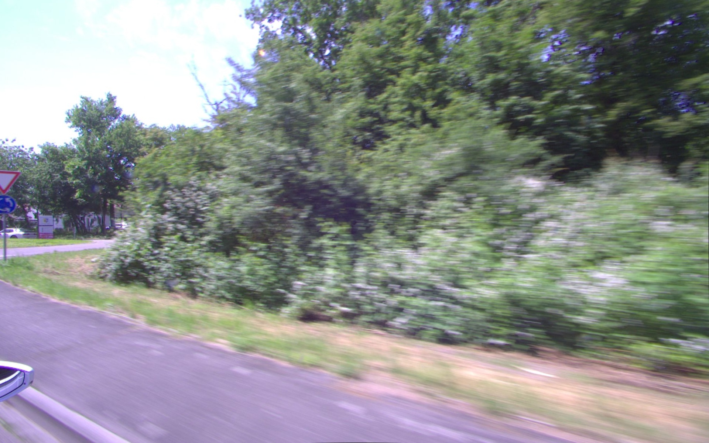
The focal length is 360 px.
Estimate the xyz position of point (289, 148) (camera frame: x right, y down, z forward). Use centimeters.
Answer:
(-162, -189, 898)

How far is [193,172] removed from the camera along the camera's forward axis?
11684 millimetres

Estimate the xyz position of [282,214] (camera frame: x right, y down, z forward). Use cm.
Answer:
(-181, -33, 910)

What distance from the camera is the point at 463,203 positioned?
27.1 ft

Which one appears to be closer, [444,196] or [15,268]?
[444,196]

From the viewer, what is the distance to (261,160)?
1043 centimetres

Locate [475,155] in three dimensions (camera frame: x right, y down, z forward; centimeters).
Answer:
(296, -171, 890)

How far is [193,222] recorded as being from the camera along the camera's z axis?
11.0m

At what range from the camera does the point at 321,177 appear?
869 cm

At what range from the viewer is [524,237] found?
7241 mm

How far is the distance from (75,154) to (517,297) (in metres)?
54.2

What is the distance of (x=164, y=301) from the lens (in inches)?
284

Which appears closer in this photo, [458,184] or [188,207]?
[458,184]

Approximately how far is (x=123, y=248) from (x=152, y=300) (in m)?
5.85

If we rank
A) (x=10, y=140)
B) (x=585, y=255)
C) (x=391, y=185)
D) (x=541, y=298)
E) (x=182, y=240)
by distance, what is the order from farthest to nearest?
(x=10, y=140)
(x=182, y=240)
(x=391, y=185)
(x=585, y=255)
(x=541, y=298)

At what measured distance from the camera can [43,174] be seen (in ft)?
129

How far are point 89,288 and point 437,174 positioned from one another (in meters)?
8.42

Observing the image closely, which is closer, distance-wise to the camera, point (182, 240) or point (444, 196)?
point (444, 196)

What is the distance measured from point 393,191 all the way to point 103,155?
43.2 metres

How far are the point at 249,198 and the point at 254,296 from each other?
2.82 meters

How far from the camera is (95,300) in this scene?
636 cm

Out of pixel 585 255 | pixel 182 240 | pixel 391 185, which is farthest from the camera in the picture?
pixel 182 240

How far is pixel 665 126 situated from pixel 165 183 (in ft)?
53.9
